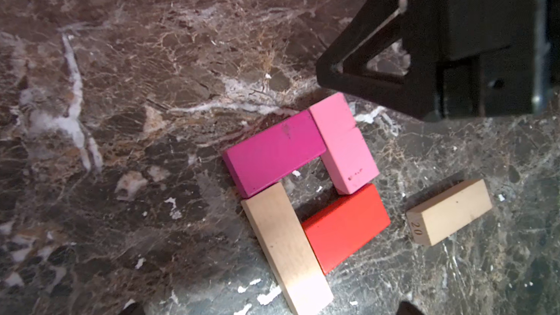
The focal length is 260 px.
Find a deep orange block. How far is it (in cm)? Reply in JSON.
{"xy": [340, 229], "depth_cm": 16.3}
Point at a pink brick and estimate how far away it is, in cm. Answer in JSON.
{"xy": [267, 156], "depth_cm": 15.3}
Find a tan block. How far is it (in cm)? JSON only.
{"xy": [446, 213], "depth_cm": 19.4}
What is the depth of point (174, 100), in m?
0.153
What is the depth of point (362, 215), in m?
0.169
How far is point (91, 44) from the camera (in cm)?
14.2
